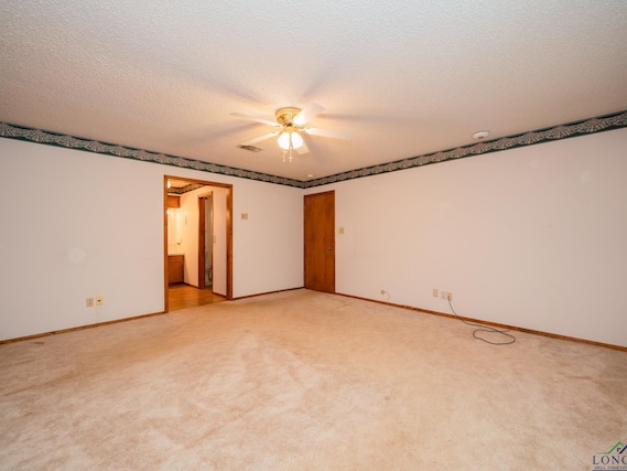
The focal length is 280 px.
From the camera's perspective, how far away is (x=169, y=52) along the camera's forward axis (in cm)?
200

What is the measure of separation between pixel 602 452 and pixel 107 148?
18.6 feet

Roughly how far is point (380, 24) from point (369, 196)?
367cm

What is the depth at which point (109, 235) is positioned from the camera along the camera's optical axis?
157 inches

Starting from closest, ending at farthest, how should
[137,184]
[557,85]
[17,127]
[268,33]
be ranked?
[268,33], [557,85], [17,127], [137,184]

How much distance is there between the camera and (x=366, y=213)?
5.35m

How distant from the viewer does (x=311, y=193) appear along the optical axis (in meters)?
6.43

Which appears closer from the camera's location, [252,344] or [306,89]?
[306,89]

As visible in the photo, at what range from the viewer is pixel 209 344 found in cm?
319

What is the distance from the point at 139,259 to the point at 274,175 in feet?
9.77

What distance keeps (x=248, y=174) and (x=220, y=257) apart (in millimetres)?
1788

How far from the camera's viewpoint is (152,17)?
1.69m

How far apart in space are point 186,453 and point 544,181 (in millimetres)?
4420

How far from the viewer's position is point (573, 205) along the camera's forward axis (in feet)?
10.6

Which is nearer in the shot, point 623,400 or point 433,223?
point 623,400

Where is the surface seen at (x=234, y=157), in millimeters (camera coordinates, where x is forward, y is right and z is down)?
(4634, -1305, -1283)

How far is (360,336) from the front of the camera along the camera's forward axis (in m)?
3.41

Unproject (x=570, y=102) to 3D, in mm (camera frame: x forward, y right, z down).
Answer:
(2754, 2528, -1310)

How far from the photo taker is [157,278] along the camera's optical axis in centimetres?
445

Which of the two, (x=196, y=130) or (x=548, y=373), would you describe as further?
(x=196, y=130)

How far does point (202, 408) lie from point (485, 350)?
2.80 meters

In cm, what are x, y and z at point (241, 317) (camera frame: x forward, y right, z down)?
(426, -108, 124)

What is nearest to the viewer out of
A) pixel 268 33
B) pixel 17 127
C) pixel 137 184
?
pixel 268 33
